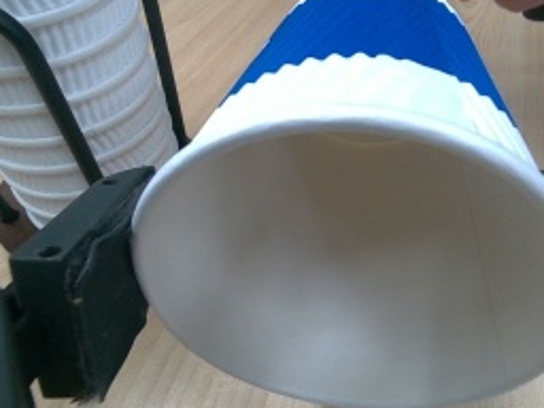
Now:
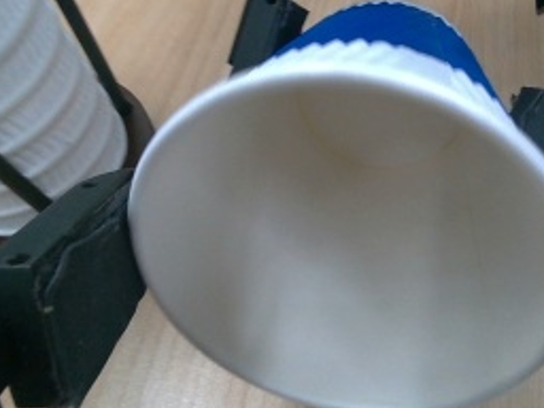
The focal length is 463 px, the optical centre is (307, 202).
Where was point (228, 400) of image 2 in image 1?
out of view
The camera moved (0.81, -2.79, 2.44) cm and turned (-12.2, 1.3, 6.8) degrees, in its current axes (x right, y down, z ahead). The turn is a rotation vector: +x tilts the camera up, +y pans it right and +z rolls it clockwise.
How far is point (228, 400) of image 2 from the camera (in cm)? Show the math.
Same point in image 1: out of view, so can't triangulate
Depth by eye ≈ 16.5 cm
